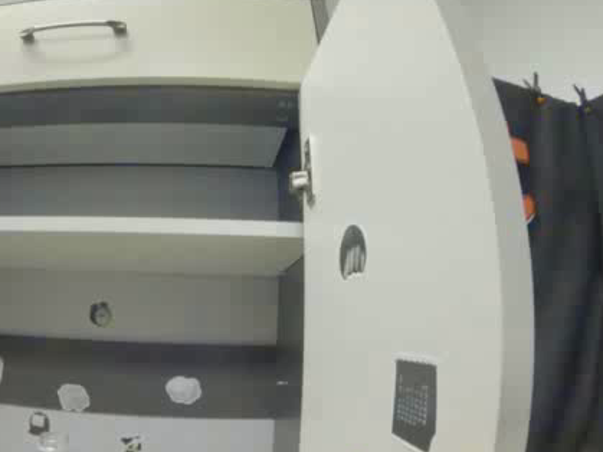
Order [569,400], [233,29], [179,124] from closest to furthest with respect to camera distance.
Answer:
[233,29]
[179,124]
[569,400]

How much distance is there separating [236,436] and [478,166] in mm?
582

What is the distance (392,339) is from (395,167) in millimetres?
98

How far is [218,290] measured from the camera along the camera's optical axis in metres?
0.641

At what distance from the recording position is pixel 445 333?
0.177 m

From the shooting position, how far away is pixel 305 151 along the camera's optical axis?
1.392 ft

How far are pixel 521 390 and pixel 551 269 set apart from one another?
2.793 ft

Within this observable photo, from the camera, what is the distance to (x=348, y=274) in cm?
30.2

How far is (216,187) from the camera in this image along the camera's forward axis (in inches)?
26.33

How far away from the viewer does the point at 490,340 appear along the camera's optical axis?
147 mm

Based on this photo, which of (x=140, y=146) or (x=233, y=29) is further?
(x=140, y=146)

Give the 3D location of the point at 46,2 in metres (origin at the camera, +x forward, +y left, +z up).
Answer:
(0.414, 0.267, 0.303)

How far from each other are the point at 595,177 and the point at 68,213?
1106 mm

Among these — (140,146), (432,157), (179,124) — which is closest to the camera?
(432,157)

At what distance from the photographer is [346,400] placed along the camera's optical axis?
0.281m

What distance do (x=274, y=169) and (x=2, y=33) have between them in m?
0.429

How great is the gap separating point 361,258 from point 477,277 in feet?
0.398

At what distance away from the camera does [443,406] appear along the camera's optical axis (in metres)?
0.167

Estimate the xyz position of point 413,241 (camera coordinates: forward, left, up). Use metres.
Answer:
(0.213, -0.053, -0.007)

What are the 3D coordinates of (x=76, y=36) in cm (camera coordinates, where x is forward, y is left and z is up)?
(40.4, 21.8, 23.2)

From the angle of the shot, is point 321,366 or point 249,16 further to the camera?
point 249,16

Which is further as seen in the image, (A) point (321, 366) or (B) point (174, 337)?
(B) point (174, 337)

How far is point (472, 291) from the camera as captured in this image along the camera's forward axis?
162 mm
